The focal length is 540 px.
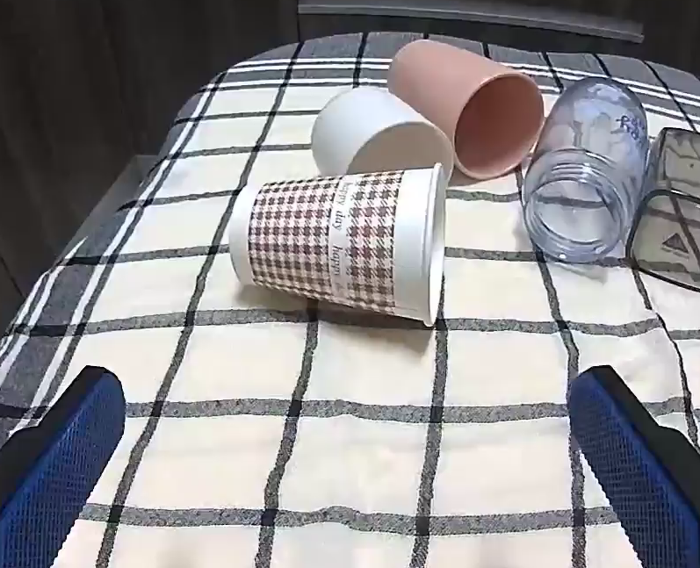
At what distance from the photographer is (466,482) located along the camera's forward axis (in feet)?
0.655

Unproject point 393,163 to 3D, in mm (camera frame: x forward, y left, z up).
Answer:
(277, -23, 63)

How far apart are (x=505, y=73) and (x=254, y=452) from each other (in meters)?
0.250

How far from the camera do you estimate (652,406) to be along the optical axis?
215 millimetres

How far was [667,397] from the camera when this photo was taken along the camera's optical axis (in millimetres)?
216

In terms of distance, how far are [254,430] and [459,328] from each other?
10.8cm

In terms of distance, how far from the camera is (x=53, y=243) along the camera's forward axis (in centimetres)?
85.2

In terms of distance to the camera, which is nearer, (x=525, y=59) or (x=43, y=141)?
(x=525, y=59)

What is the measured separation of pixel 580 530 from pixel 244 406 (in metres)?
0.148

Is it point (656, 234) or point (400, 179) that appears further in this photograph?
point (656, 234)

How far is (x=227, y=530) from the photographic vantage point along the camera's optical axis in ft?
0.614

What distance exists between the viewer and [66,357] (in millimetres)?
242

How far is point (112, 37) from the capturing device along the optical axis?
0.893 metres

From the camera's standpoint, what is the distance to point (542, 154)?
27.2cm

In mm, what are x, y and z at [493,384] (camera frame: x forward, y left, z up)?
(233, -63, -46)

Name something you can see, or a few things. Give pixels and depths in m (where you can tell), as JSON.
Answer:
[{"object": "white cup", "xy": [376, 140], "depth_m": 0.265}, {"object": "smoky square cup", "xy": [692, 211], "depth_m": 0.242}, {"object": "clear printed cup", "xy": [587, 176]}, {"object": "checked cloth", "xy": [354, 500], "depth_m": 0.196}, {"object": "houndstooth paper cup", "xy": [341, 243], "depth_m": 0.225}, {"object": "pink cup", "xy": [472, 118]}]

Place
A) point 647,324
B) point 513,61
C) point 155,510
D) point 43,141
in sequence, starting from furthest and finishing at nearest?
point 43,141
point 513,61
point 647,324
point 155,510

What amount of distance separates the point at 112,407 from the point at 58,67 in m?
0.891
